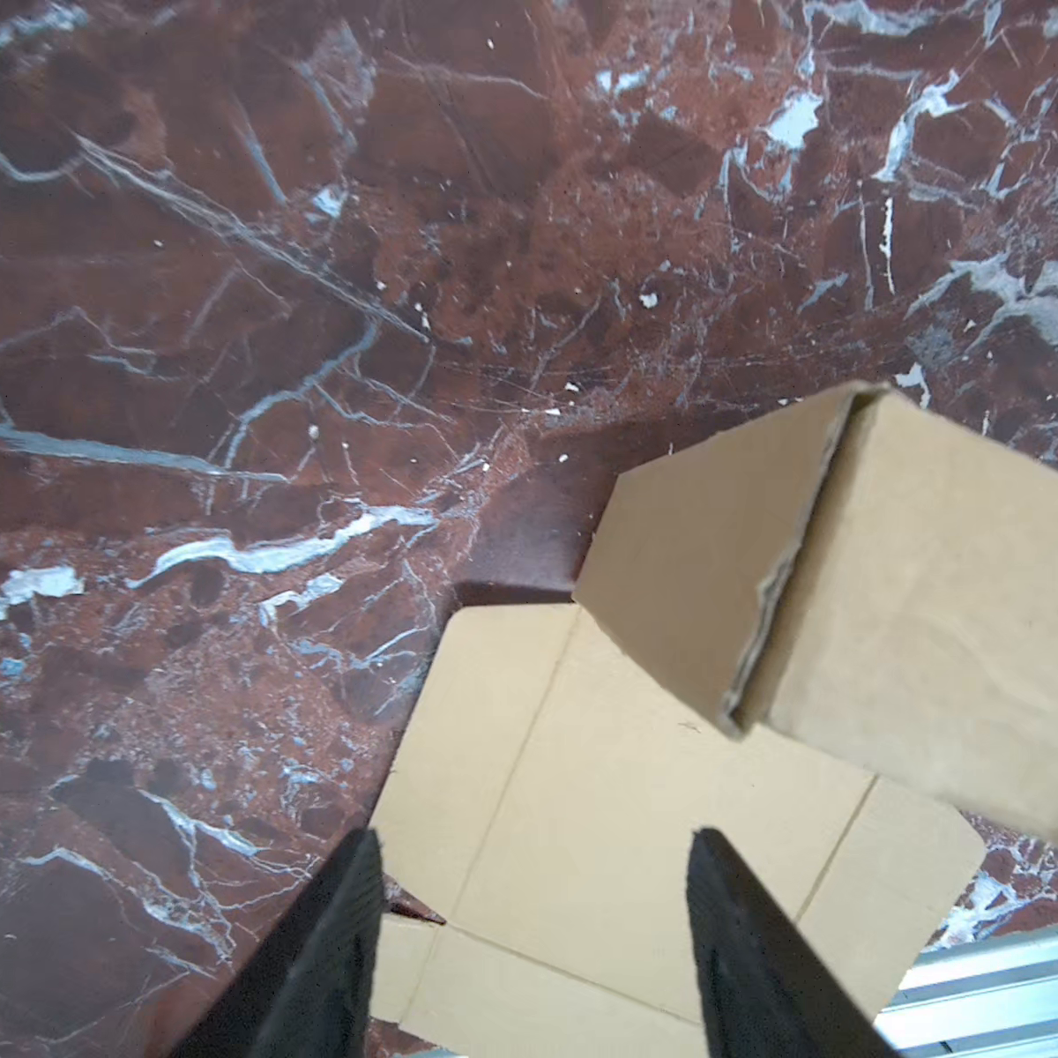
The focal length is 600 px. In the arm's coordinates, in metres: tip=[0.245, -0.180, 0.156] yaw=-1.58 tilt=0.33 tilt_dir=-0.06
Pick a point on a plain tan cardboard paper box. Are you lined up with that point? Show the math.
Plain tan cardboard paper box: at (859, 578)
Where the gripper would land: (523, 608)
Gap right in the image: about 0.047 m
Gap up in the image: about 0.044 m
Image right, in the arm's axes = (cos(yaw), sin(yaw)) = (cos(-1.58), sin(-1.58)) = (-0.009, -1.000)
Image up, in the arm's axes = (-sin(yaw), cos(yaw)) = (1.000, -0.009)
Move = gap right * image right + gap up * image up = 0.047 * (-0.009, -1.000) + 0.044 * (1.000, -0.009) = (0.044, -0.047) m
Target = tip + move = (0.245, -0.180) + (0.044, -0.047) = (0.289, -0.227) m
Length of the move = sqrt(0.044^2 + (-0.047)^2) = 0.064 m
Lined up (within 0.02 m)? 0.064 >= 0.02, so no
